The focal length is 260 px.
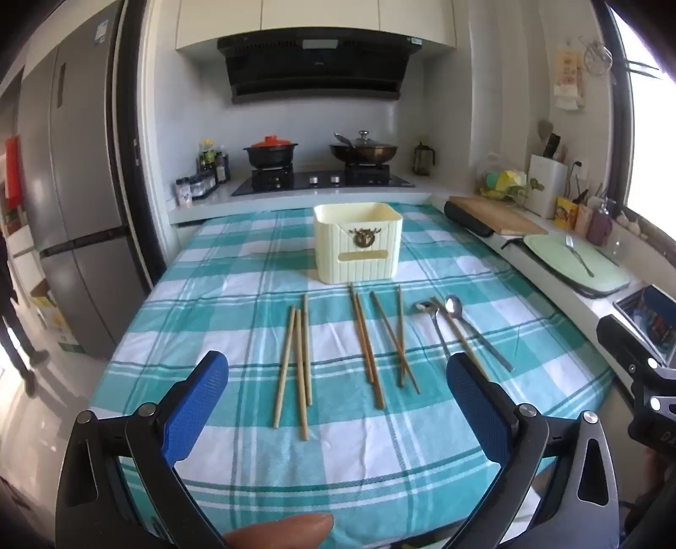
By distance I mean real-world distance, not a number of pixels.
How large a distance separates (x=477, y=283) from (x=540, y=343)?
19.7cm

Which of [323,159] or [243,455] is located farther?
[323,159]

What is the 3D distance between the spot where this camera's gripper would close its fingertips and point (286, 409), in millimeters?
197

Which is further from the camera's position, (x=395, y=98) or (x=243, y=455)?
(x=395, y=98)

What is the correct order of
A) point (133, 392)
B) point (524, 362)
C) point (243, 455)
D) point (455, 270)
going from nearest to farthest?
point (243, 455)
point (133, 392)
point (524, 362)
point (455, 270)

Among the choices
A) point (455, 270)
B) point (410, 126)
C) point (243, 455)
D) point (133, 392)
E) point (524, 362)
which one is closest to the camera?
point (243, 455)

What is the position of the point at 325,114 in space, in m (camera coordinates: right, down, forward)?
(-0.054, -0.898, 1.214)

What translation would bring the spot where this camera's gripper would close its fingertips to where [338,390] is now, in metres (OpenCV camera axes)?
(0.003, 0.103, 0.172)

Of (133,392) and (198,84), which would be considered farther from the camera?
(198,84)

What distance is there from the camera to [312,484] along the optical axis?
0.197 metres

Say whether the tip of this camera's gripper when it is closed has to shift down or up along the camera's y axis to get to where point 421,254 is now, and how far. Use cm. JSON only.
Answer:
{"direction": "up", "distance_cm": 9.6}

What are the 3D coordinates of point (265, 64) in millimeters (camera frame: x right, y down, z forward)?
(-330, -1009, 883)

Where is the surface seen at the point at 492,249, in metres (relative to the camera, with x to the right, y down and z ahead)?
(0.440, -0.084, 0.636)

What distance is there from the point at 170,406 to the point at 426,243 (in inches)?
27.00

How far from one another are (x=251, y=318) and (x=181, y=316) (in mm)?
143

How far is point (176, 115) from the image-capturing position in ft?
2.593

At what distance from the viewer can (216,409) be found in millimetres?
269

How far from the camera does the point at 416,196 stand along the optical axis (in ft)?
3.077

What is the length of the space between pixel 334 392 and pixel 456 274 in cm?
38.2

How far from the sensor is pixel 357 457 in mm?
223

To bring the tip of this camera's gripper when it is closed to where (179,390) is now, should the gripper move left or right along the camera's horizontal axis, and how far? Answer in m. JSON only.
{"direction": "left", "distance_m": 0.056}

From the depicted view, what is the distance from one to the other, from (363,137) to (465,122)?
48.3cm

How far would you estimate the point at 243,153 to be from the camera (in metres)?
1.258

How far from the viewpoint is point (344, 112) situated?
4.001 feet

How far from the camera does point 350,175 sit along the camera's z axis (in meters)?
1.117

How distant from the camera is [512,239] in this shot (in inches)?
21.19

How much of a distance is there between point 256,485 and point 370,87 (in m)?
1.529
